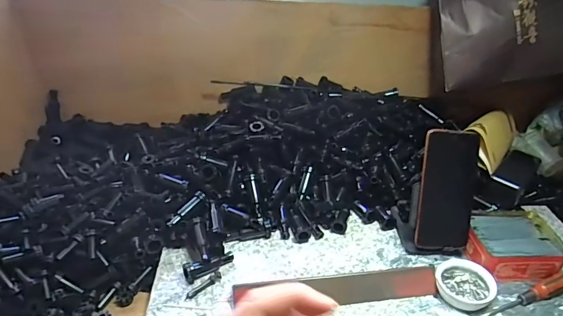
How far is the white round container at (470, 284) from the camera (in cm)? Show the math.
Edges: (436, 284), (497, 285)
Actual span ≈ 8.0 cm
Apparent span = √((497 - 436)² + (285 - 284)²) = 61 px
Focal length ≈ 400 px
Distance from the camera = focal length · actual span / apparent span = 400 · 8.0 / 61 = 52.5 cm
